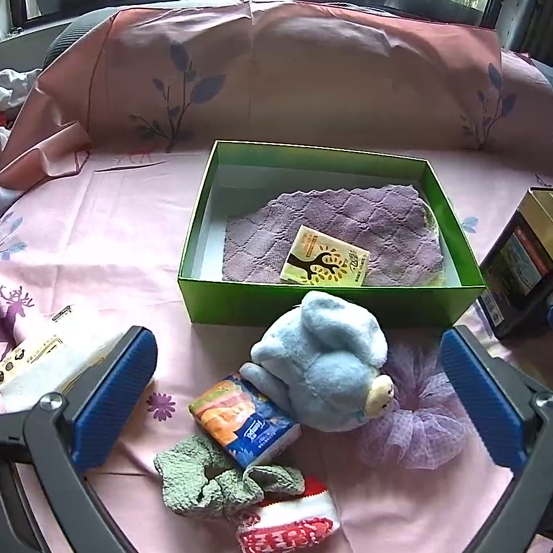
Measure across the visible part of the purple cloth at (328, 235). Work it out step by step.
True span: about 24.2 cm
Edge pixels: (226, 235), (437, 235)
Apparent span = 437 - 226 = 211 px
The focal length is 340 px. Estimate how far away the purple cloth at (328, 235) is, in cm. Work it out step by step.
Distance = focal length * true span / apparent span = 340 * 24.2 / 211 = 39.0 cm
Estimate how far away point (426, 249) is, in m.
0.358
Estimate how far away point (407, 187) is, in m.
0.401
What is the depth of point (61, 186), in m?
0.391
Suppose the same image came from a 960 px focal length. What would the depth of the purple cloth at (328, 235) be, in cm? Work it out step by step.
Distance = focal length * true span / apparent span = 960 * 24.2 / 211 = 110.1 cm
